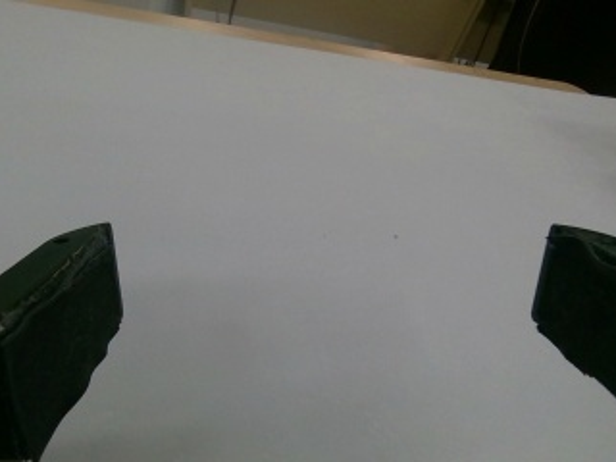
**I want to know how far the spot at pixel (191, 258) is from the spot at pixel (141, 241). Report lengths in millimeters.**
22 mm.

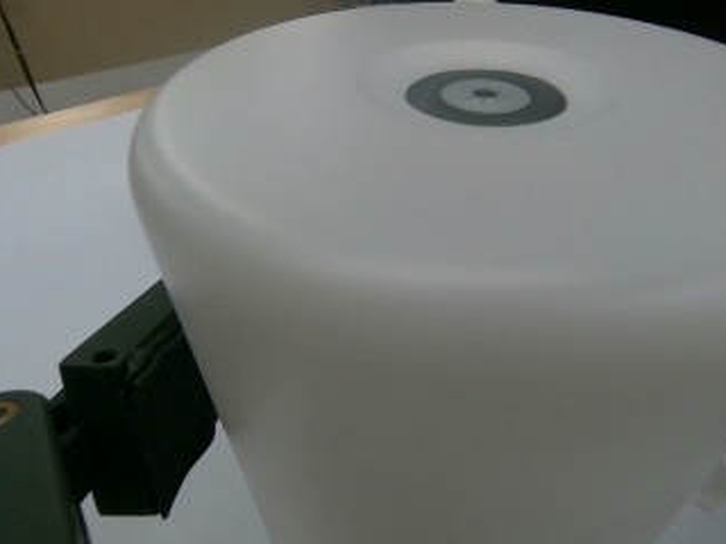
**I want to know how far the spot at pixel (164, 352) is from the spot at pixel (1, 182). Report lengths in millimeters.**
323 mm.

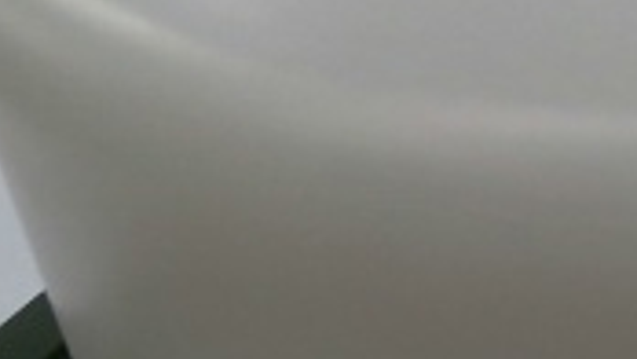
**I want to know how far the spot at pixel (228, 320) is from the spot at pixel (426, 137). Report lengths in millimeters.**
18 mm.

